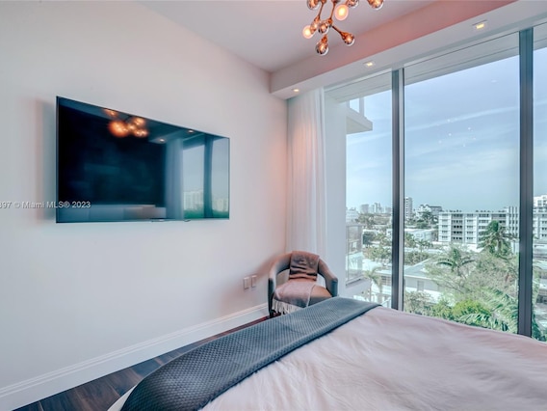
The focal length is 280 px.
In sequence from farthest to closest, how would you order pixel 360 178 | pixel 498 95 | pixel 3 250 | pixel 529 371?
pixel 360 178
pixel 498 95
pixel 3 250
pixel 529 371

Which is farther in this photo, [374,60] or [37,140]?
[374,60]

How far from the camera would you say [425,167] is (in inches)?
111

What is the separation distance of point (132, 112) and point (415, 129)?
8.73 feet

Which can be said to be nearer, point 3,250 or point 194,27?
point 3,250

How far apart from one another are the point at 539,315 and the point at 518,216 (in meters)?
0.81

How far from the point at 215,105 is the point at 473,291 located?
302cm

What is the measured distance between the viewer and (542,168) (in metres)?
2.24

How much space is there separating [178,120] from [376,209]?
2.24 metres

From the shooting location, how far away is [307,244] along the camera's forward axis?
129 inches

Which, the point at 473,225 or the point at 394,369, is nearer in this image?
the point at 394,369

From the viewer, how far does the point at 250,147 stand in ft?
10.4

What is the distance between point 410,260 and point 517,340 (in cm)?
156

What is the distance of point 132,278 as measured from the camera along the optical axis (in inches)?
88.0

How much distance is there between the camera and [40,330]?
183 centimetres

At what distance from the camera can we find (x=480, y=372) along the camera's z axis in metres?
1.08

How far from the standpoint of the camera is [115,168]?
204 cm

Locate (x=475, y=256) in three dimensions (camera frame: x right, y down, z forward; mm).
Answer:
(1846, 462, 2557)

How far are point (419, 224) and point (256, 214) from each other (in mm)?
1724

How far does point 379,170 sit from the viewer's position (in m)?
3.11

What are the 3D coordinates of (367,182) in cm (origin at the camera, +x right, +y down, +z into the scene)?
(108, -26, 323)

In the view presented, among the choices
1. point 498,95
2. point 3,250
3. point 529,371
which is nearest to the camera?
point 529,371

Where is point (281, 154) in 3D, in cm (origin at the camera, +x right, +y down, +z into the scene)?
(10, -64, 355)
